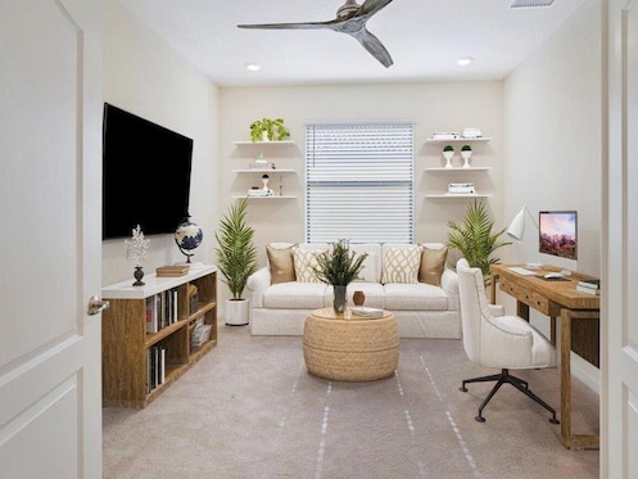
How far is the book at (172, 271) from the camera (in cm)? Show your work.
Opposite edges: (155, 272), (189, 270)
Actual size ≈ 26.4 cm
Size in pixels = √((189 − 155)² + (272 − 270)²) = 34 px
Focal length ≈ 460 px
Distance = focal length × actual size / size in pixels = 460 × 26.4 / 34 = 357.2 cm
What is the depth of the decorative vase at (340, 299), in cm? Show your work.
Opposite edges: (339, 284), (339, 314)
Actual size ≈ 22.9 cm
Size in pixels = 314 − 284 = 30 px
Distance = focal length × actual size / size in pixels = 460 × 22.9 / 30 = 351.1 cm
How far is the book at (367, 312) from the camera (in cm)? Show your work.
Opposite edges: (350, 310), (384, 314)
Actual size ≈ 25.8 cm
Size in pixels = √((384 − 350)² + (314 − 310)²) = 34 px
Distance = focal length × actual size / size in pixels = 460 × 25.8 / 34 = 349.1 cm
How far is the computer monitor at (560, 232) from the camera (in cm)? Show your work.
Opposite edges: (558, 211), (558, 257)
Actual size ≈ 34.3 cm
Size in pixels = 257 − 211 = 46 px
Distance = focal length × actual size / size in pixels = 460 × 34.3 / 46 = 343.0 cm
